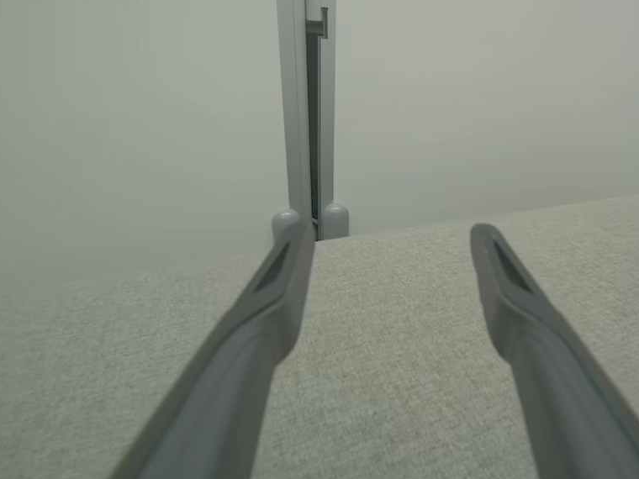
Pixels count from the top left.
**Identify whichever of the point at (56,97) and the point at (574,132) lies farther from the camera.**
From the camera's viewpoint, the farther of the point at (56,97) and the point at (574,132) is the point at (574,132).

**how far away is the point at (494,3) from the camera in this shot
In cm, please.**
From the viewpoint of this photo, the point at (494,3) is 48.9 cm away.

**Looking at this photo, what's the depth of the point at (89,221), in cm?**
Relative to the camera, the point at (89,221) sits at a depth of 56.2 cm.

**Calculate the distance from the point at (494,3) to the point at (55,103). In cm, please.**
The estimated distance from the point at (55,103) to the point at (494,3) is 53.0 cm.

